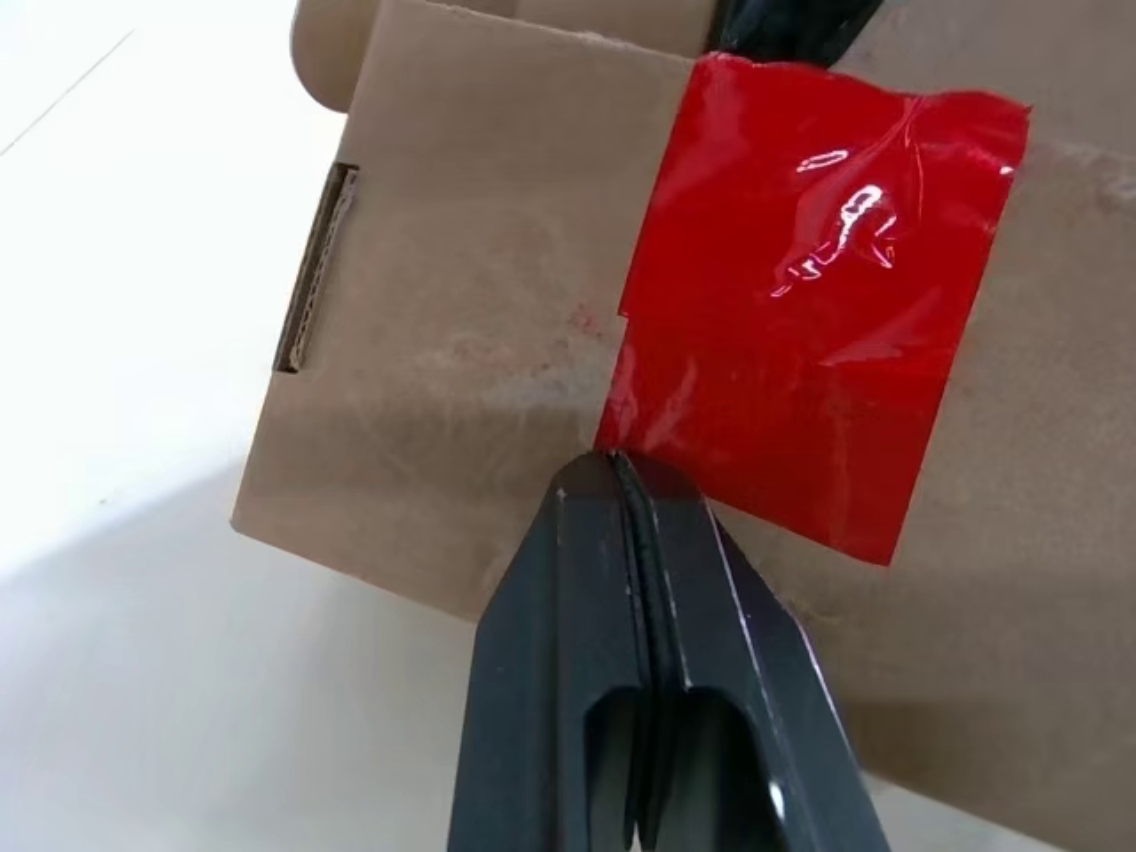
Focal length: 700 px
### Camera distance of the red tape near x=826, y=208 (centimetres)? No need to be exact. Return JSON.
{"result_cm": 9}

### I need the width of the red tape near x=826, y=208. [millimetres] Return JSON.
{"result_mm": 44}

